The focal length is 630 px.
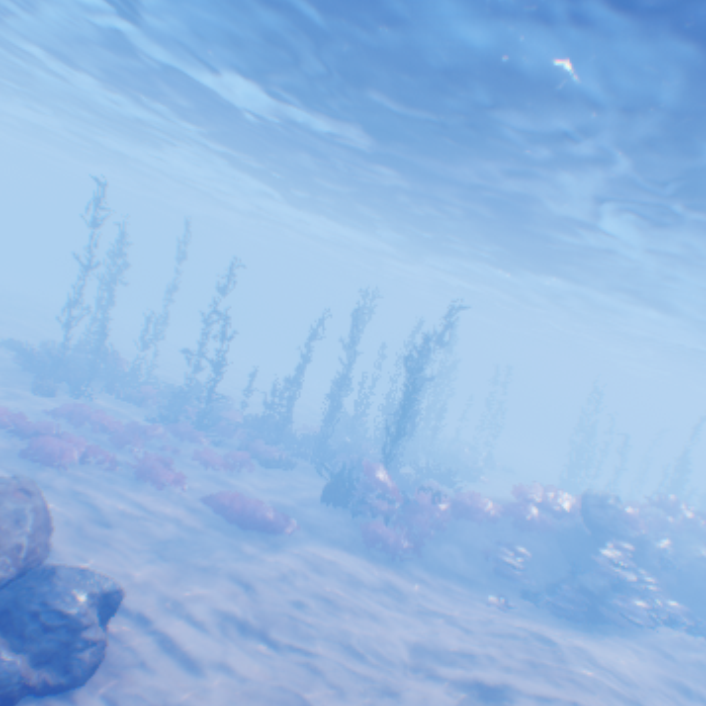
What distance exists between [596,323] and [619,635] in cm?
3717

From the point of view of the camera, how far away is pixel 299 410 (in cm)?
4124

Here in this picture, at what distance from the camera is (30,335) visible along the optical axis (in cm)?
3572

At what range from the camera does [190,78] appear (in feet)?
75.6

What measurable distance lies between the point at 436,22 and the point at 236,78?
987cm

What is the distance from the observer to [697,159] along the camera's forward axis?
1539cm

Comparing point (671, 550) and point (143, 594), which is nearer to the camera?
point (143, 594)

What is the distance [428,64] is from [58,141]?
1836 inches

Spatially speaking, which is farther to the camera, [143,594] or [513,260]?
[513,260]

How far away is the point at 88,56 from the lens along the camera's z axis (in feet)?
81.5

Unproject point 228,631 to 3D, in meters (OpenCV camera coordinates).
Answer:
(-2.40, 5.41, 11.86)

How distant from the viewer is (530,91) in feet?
49.1

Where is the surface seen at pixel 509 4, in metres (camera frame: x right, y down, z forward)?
(2.83, -6.23, 11.89)

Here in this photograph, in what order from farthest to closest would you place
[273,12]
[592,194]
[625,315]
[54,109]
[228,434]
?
[625,315], [54,109], [228,434], [592,194], [273,12]

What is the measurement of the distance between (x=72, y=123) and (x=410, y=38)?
112ft

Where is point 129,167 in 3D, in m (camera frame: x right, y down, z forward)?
(-18.46, -15.16, 53.58)

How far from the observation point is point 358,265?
70454 mm

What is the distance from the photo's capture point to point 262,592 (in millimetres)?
13701

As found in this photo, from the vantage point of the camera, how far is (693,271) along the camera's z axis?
25396 millimetres

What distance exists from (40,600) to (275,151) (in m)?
24.1

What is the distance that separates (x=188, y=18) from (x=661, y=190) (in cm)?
1383

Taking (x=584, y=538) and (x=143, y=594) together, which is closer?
(x=143, y=594)

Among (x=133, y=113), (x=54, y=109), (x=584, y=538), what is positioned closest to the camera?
(x=584, y=538)
